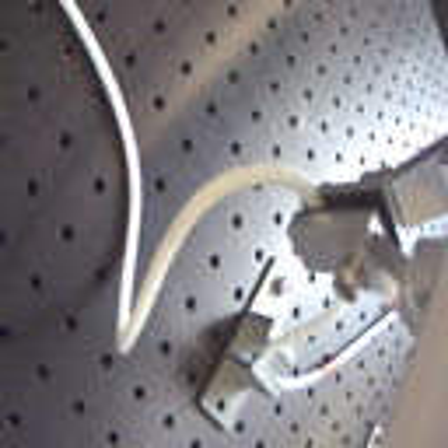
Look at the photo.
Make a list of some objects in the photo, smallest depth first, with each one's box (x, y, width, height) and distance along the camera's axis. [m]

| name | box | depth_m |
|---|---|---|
| white cable | [60, 0, 84, 329] | 0.185 |
| gray metal bracket | [200, 256, 104, 174] | 0.227 |
| white cable | [276, 312, 123, 80] | 0.325 |

